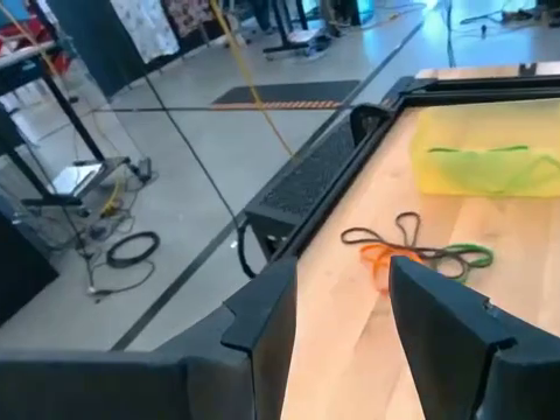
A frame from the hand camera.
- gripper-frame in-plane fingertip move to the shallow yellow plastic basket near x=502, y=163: 20.5 cm right, then 3.6 cm down
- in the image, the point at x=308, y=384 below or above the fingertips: below
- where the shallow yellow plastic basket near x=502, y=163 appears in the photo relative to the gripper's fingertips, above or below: above
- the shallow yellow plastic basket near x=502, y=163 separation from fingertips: 38.4 cm
